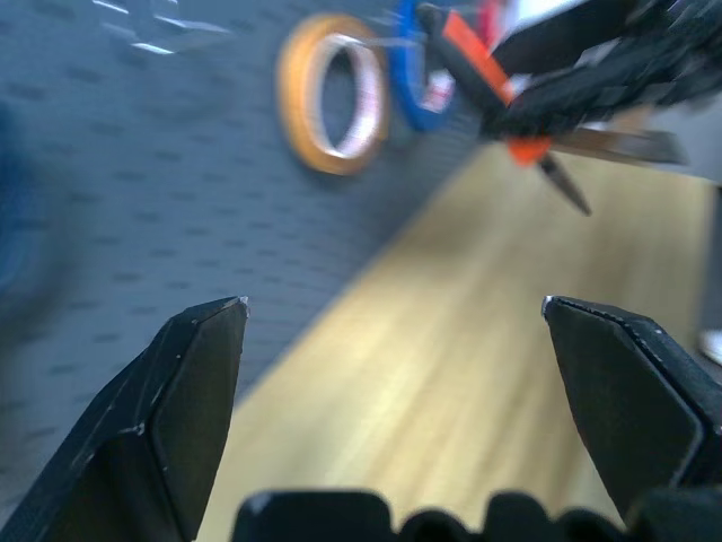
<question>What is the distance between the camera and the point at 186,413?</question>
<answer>around 7.1 centimetres</answer>
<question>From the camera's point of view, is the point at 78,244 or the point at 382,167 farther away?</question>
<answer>the point at 382,167</answer>
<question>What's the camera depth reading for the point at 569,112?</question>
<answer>around 18.1 centimetres</answer>
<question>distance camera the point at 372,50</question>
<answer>around 34.4 centimetres</answer>
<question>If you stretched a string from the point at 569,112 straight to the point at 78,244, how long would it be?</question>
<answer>around 22.2 centimetres</answer>
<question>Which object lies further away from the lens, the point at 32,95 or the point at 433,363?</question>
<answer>the point at 433,363</answer>
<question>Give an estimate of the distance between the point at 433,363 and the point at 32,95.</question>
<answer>around 30.7 centimetres</answer>
